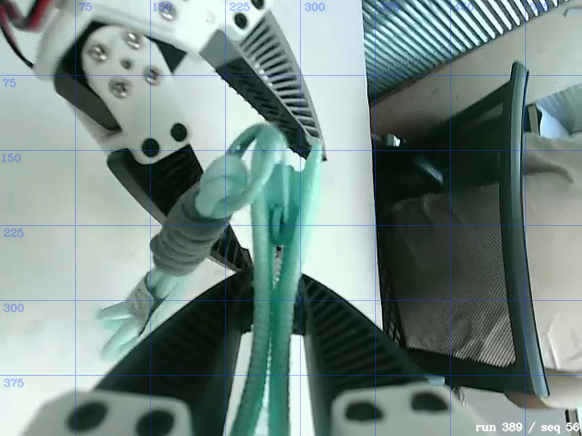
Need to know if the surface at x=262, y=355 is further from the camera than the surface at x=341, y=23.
no
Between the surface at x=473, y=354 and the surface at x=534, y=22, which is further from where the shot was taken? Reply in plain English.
Measured from the camera, the farther of the surface at x=534, y=22 and the surface at x=473, y=354 is the surface at x=534, y=22.
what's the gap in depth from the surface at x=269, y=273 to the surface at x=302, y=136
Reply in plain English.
Along the optical axis, the surface at x=302, y=136 is offset behind the surface at x=269, y=273 by 6.8 centimeters.
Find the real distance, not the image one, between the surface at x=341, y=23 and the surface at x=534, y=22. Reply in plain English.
The surface at x=341, y=23 and the surface at x=534, y=22 are 70.5 centimeters apart.
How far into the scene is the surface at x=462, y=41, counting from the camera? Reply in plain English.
In camera coordinates, the surface at x=462, y=41 has a depth of 110.5 centimeters.
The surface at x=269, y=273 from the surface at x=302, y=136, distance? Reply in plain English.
The distance separating the surface at x=269, y=273 and the surface at x=302, y=136 is roughly 8.7 centimeters.
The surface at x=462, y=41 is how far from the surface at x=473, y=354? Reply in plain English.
The distance of the surface at x=473, y=354 from the surface at x=462, y=41 is about 83.1 centimeters.
